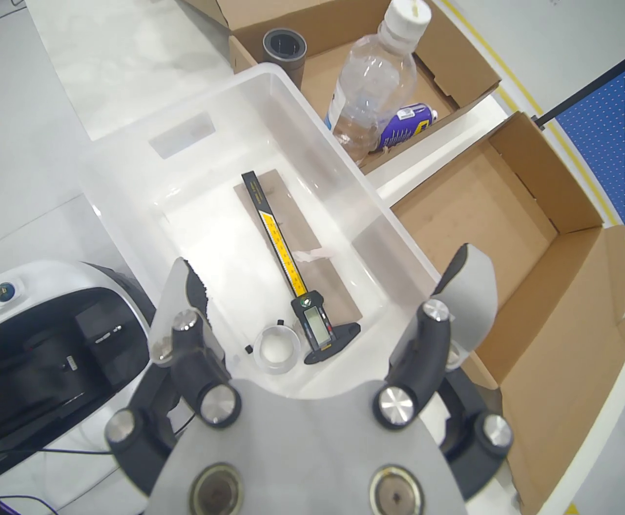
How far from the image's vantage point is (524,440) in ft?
0.818

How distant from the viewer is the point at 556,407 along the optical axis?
0.277m

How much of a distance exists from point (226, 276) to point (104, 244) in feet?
3.058

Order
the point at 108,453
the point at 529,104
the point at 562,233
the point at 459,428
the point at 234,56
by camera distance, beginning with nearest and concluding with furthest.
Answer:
the point at 459,428 → the point at 234,56 → the point at 562,233 → the point at 108,453 → the point at 529,104

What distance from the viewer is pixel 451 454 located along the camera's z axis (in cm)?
6.1

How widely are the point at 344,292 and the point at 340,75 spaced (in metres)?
0.221

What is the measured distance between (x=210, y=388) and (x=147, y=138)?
8.72 inches

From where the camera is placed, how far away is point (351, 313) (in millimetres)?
278

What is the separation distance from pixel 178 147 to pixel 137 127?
0.136 feet

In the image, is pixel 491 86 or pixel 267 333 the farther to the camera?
pixel 491 86

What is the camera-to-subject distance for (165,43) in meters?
0.311

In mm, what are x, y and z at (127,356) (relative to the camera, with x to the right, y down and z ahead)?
(-517, 306, 625)

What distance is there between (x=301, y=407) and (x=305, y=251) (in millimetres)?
229

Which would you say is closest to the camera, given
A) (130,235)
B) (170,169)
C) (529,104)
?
(130,235)

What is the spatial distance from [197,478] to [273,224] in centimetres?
24.4

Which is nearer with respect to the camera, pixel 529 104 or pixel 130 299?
pixel 130 299

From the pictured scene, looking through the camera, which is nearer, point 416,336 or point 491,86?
point 416,336

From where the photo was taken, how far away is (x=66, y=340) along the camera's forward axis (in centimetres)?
59.6

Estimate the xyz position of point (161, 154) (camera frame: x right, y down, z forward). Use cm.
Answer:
(-14.3, -8.9, 21.7)

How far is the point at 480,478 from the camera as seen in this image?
53mm

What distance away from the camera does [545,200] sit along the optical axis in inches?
14.11

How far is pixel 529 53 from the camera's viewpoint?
59.01 inches

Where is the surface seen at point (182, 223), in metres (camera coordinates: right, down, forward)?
(-0.148, -0.028, 0.266)
